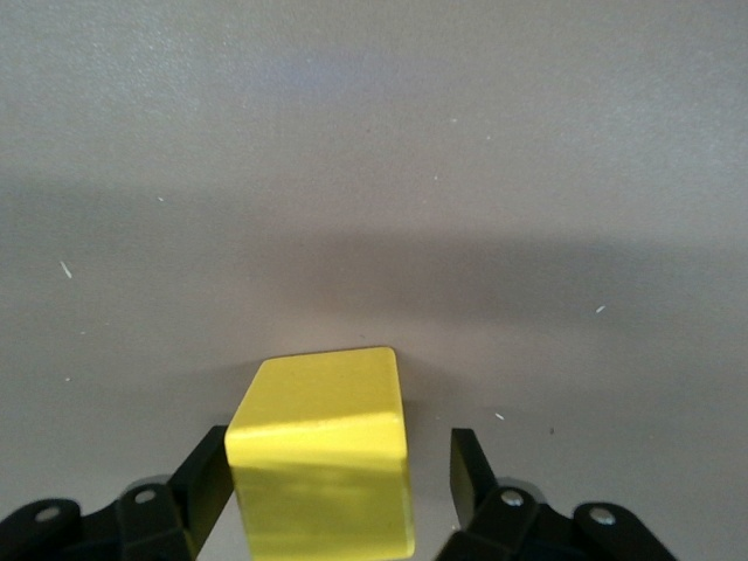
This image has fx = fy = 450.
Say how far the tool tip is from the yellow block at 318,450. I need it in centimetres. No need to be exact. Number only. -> 4
